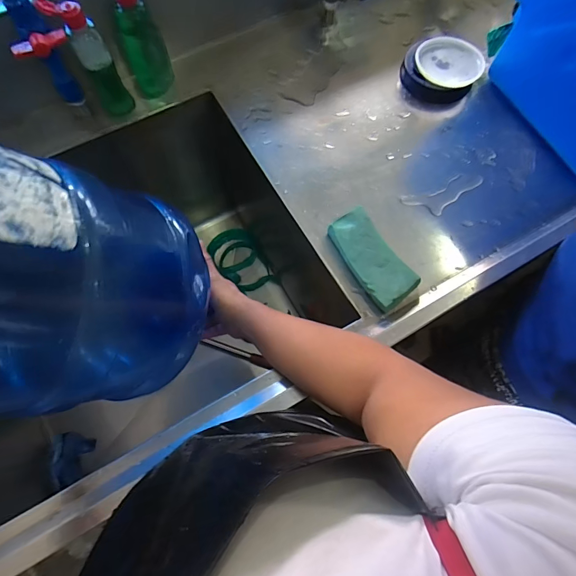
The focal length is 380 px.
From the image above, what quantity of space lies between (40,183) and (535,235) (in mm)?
608

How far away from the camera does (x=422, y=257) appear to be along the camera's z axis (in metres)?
0.547

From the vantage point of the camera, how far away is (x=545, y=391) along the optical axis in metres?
0.475

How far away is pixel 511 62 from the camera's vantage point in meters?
0.564

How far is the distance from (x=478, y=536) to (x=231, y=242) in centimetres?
85.3

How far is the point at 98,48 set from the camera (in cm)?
52.4

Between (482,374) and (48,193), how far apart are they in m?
0.593

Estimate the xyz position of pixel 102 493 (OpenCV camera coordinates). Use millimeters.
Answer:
(-206, 228, 418)

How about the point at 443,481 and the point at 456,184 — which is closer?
the point at 443,481

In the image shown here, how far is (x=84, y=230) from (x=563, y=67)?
60.8 centimetres

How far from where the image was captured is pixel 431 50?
2.086 feet

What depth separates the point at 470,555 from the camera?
14.5 cm

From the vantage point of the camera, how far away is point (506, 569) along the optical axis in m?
0.135

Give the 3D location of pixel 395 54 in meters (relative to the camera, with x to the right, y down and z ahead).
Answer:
(0.201, -0.436, 0.703)

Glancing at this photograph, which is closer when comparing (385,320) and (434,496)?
(434,496)

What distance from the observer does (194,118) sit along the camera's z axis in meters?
0.885

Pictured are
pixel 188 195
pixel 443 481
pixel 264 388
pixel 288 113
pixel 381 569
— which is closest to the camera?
pixel 381 569

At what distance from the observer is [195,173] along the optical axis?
96.5cm

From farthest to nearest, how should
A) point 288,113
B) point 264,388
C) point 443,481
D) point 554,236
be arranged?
point 288,113
point 554,236
point 264,388
point 443,481

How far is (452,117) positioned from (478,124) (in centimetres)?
4.2

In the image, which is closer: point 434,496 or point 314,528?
point 314,528

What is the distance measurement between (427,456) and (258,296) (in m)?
0.700

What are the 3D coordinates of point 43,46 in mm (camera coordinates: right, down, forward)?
(-301, -297, 464)
